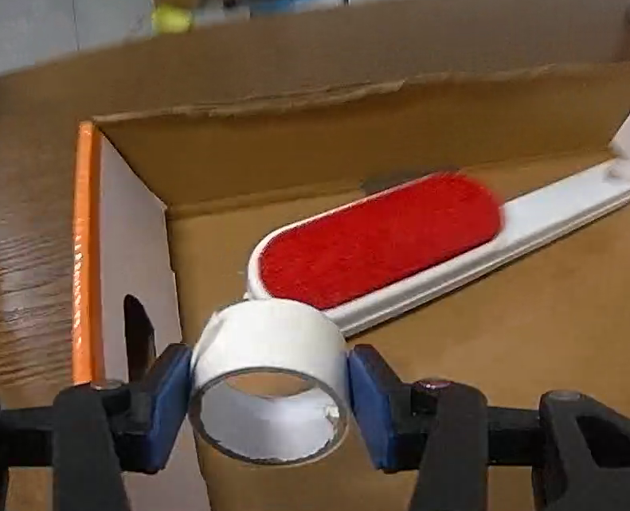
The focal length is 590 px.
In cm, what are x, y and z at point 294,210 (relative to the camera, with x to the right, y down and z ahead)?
(-1.1, -2.3, 31.1)

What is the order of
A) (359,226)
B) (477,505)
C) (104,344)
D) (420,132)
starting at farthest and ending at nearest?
(420,132), (359,226), (104,344), (477,505)

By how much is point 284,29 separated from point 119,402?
15.27 inches

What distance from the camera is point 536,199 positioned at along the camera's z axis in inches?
11.75

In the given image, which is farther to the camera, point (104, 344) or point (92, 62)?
point (92, 62)

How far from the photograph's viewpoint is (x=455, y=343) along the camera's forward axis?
26.6 centimetres

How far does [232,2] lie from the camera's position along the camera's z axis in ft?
6.339

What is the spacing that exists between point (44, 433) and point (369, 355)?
75 mm

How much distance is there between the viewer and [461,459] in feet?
0.266

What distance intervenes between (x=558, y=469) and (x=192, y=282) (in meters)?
0.223

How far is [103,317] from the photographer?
0.634ft

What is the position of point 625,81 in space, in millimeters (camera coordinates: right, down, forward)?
(191, -102, 317)

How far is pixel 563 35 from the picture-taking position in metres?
0.461

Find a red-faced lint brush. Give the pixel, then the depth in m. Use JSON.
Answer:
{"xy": [378, 242], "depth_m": 0.264}

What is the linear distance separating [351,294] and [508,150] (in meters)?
0.148

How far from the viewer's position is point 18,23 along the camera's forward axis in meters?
1.943

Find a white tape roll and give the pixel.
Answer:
[270,390]

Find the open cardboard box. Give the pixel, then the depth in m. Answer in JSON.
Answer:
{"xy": [123, 222], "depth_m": 0.244}

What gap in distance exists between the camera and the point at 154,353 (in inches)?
8.85

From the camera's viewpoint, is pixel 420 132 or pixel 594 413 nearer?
pixel 594 413
